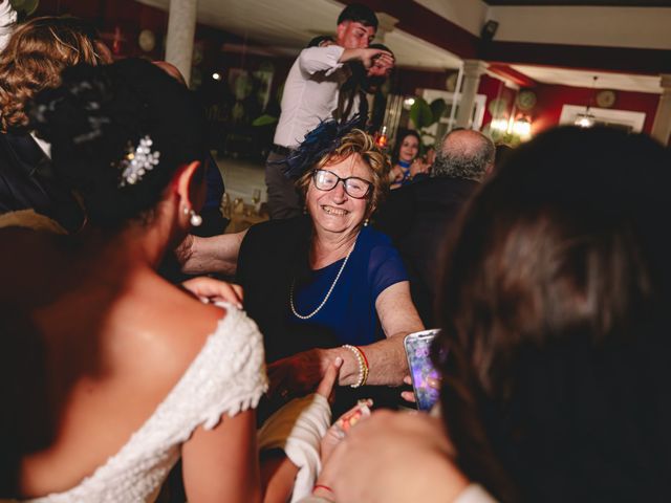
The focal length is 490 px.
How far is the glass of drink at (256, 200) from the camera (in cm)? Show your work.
Edge pixels: (256, 188), (257, 212)
Physical size ≈ 22.4 cm
Apparent size = √((257 − 256)² + (212 − 188)²) = 24 px
Depth = focal length × physical size / apparent size = 490 × 22.4 / 24 = 457.3 cm
